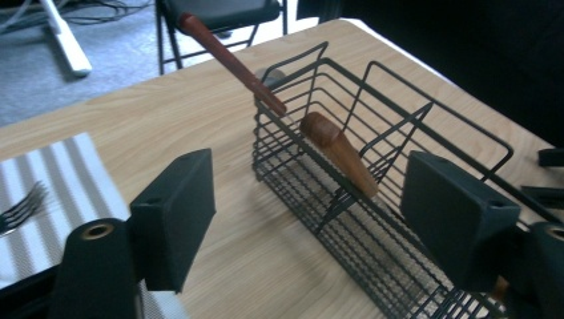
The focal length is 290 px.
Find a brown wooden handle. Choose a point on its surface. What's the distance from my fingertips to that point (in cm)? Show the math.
Where the fingertips would meet: pixel (306, 178), depth ≈ 11.4 cm
Brown wooden handle: pixel (193, 27), depth ≈ 16.3 cm
Ahead = object depth - fingertip depth = 16.3 - 11.4 = 4.9 cm
Right of the fingertips ≈ -6.0 cm
Down from the fingertips ≈ -8.3 cm
Distance = √(ahead² + right² + down²) = √(4.9² + (-6.0)² + (-8.3)²) = 11.4 cm
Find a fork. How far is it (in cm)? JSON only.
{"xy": [21, 210], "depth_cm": 26.8}
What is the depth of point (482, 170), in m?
0.187
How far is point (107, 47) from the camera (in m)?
1.463
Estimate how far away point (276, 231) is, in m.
0.283
